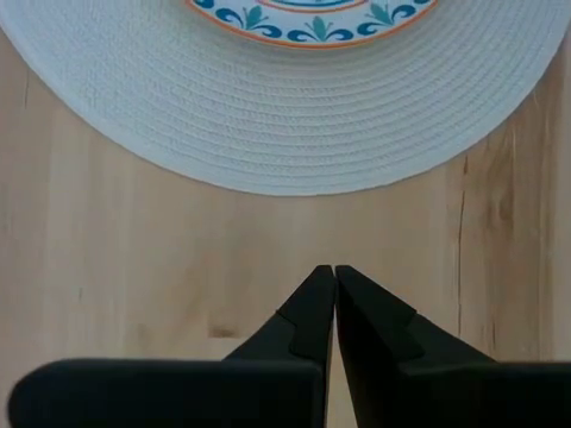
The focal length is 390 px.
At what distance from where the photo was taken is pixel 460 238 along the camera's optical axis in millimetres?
220

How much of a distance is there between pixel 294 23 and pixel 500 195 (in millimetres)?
155

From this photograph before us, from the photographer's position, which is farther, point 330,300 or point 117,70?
point 117,70

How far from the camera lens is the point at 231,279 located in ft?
0.69

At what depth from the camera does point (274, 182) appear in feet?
0.69

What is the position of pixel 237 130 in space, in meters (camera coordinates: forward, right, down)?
(0.212, -0.026, -0.046)

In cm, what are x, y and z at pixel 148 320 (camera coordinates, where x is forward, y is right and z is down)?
(20.4, -7.2, 5.6)

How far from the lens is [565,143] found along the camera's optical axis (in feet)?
0.75

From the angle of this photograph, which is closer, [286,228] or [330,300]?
[330,300]

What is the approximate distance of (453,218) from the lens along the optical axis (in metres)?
0.22

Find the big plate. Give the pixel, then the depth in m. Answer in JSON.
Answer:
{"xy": [319, 17], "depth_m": 0.213}

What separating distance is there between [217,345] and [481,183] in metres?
0.18

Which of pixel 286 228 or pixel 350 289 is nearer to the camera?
pixel 350 289

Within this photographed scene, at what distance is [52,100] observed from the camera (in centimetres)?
20.7

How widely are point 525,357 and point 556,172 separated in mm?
113

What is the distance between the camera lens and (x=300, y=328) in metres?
0.07

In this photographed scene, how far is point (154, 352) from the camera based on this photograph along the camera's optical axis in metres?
0.20

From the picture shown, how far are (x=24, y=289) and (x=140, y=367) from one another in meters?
0.21
